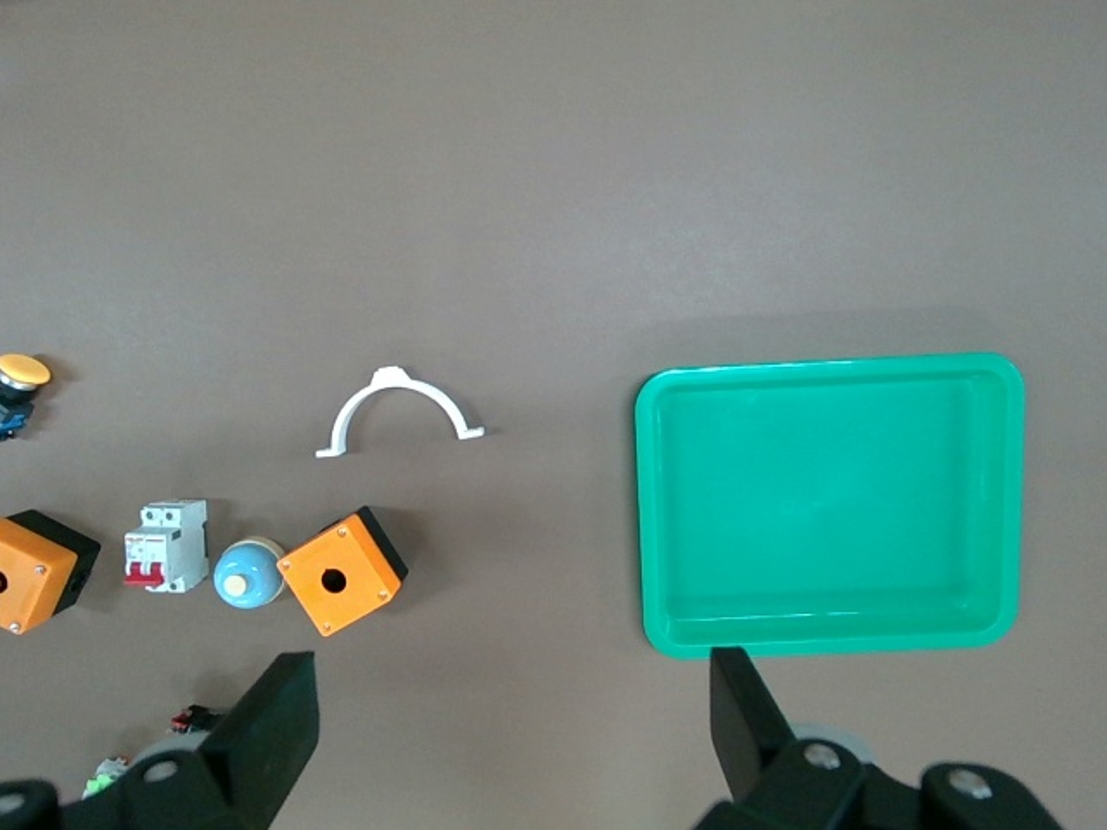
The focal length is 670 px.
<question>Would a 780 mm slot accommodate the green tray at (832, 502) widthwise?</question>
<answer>yep</answer>
